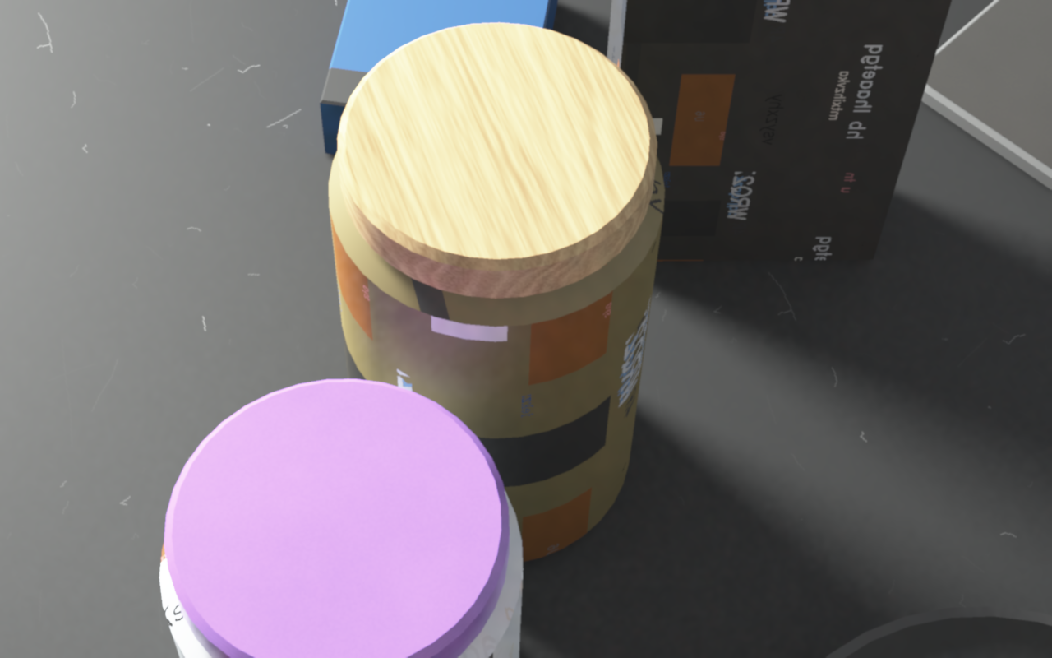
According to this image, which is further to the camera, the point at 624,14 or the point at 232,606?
the point at 624,14

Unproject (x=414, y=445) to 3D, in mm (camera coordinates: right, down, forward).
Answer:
(-27, 28, 444)

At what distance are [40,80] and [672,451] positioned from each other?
0.263 metres

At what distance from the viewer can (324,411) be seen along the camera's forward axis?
0.449m

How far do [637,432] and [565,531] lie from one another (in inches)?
2.05

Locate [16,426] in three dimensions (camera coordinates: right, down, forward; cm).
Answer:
(-15.8, 3.0, 57.5)

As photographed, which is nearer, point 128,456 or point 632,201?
point 632,201

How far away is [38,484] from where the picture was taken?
56.4 cm

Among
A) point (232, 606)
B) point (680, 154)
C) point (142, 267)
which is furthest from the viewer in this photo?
point (142, 267)

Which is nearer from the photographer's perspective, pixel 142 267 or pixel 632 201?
pixel 632 201

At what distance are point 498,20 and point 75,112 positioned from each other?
15.1 centimetres

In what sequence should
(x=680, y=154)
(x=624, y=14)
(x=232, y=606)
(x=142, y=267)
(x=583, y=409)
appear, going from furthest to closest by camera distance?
1. (x=142, y=267)
2. (x=680, y=154)
3. (x=624, y=14)
4. (x=583, y=409)
5. (x=232, y=606)

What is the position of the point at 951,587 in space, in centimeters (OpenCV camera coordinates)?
(12.7, 7.7, 55.1)

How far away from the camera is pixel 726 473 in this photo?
1.874ft

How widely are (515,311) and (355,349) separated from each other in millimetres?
65

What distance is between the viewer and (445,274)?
0.432 m

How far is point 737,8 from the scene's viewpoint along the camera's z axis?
516 mm

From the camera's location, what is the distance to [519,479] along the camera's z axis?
1.654 feet

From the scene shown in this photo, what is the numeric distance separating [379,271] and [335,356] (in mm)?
150

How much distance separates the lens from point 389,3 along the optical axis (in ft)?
2.098

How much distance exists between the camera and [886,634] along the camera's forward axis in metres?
0.502

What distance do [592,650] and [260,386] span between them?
0.446 ft

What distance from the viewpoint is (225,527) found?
431 millimetres
